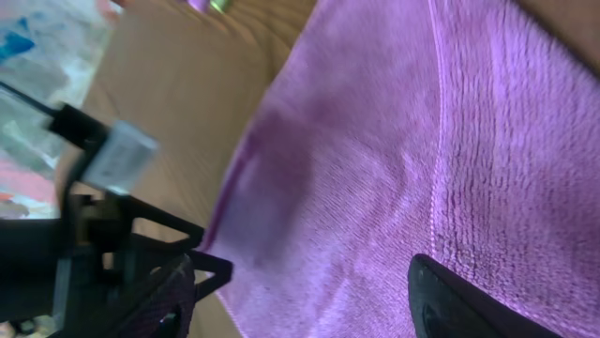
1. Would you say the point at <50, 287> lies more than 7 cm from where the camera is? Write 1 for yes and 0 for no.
1
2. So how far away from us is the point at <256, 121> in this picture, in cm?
27.8 cm
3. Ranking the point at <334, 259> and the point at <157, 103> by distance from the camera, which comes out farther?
The point at <157, 103>
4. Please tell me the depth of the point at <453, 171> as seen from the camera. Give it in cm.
16.5 cm
